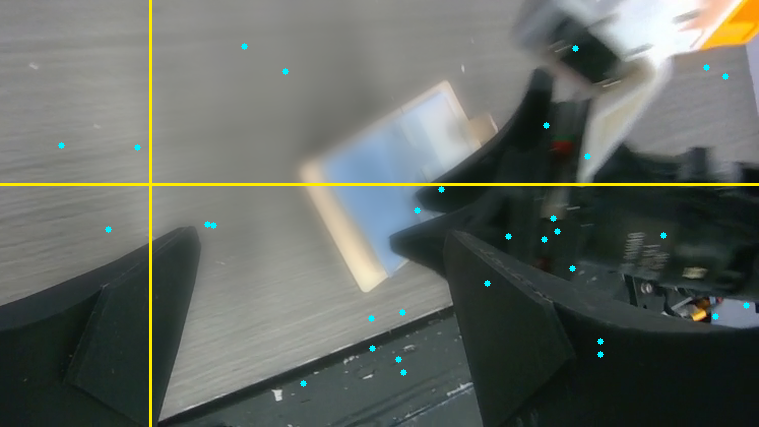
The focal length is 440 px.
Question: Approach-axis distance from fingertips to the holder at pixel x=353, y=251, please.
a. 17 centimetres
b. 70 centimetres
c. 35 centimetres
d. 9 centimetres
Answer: d

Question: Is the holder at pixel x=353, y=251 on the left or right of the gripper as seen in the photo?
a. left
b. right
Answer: b

